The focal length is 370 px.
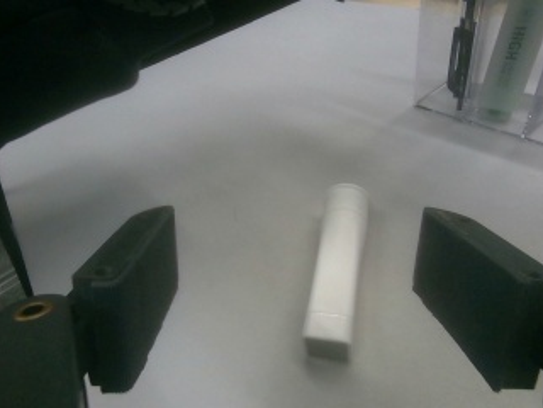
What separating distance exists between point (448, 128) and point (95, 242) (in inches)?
10.11

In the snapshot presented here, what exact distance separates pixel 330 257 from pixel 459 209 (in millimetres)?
89

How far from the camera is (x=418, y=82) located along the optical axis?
0.281m

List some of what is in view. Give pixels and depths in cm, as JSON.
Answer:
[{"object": "pale green tube", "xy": [516, 53], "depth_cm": 21.8}]

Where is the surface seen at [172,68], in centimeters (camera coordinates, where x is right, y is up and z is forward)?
(-12.2, 16.6, 45.0)

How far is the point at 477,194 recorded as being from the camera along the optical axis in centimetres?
21.5

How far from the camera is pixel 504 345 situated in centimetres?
6.9

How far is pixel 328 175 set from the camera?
9.83 inches

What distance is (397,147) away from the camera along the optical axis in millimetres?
261

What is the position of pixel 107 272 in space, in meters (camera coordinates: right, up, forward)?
(-0.030, -0.013, 0.067)

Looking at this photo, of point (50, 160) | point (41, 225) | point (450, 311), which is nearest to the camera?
point (450, 311)

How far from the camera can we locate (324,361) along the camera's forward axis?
15.8cm

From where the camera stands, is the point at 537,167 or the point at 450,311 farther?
the point at 537,167

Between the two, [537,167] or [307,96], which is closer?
[537,167]

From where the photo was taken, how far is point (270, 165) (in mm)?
269

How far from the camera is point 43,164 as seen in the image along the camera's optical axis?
1.079 ft

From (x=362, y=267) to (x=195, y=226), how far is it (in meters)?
0.106
